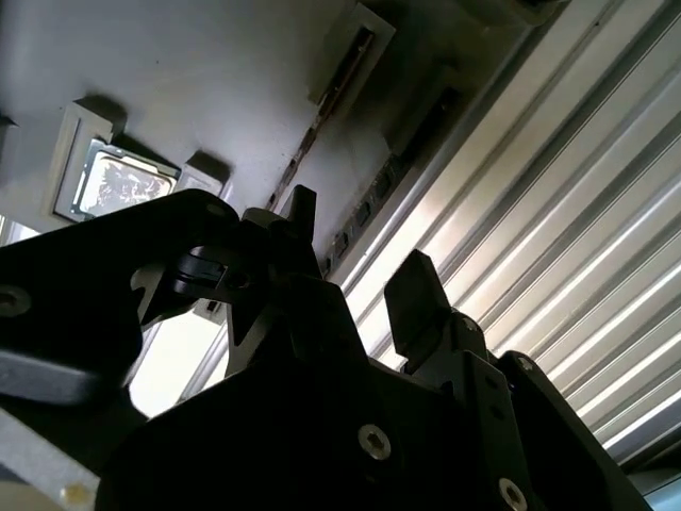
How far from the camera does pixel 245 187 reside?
18.8cm

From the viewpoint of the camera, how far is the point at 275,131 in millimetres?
177

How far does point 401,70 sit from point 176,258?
0.120 metres

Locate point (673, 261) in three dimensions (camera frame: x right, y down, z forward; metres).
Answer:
(0.172, 0.003, 0.215)

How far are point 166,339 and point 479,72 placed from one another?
0.209 metres

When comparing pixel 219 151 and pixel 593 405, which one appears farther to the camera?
pixel 593 405

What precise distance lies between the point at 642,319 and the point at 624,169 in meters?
0.094

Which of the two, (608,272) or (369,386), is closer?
(369,386)

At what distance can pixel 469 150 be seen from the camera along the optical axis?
187mm

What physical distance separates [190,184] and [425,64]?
4.24 inches

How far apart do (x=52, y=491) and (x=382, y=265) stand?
0.170 meters

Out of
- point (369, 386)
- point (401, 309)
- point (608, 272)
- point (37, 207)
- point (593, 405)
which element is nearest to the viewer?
point (369, 386)

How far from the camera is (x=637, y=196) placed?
0.198 meters

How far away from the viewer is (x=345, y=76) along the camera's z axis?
0.475 ft

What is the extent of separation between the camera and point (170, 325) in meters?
0.235

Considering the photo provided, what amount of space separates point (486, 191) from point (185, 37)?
0.143 m

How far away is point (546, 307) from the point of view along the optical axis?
228 millimetres

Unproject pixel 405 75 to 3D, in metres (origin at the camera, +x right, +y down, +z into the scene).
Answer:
(0.026, -0.071, 0.166)

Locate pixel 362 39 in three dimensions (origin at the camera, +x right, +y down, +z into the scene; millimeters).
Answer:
(8, -72, 140)

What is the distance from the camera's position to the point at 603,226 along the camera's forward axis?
205 millimetres

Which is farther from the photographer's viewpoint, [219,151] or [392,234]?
[392,234]

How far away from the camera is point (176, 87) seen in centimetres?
16.8

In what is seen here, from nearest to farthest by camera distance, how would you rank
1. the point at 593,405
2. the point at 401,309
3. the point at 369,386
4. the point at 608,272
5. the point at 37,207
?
the point at 369,386 < the point at 401,309 < the point at 37,207 < the point at 608,272 < the point at 593,405
